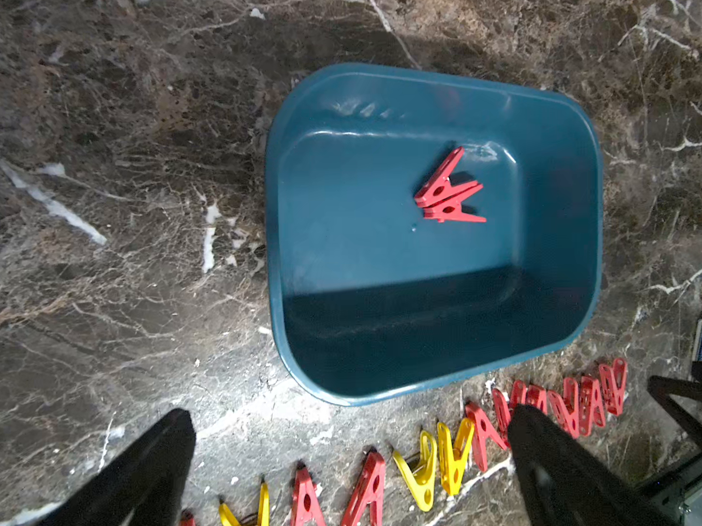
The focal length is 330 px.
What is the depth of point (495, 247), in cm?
28.6
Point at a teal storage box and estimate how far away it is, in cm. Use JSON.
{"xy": [344, 266], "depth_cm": 23.1}
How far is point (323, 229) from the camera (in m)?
0.224
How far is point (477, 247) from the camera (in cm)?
27.8
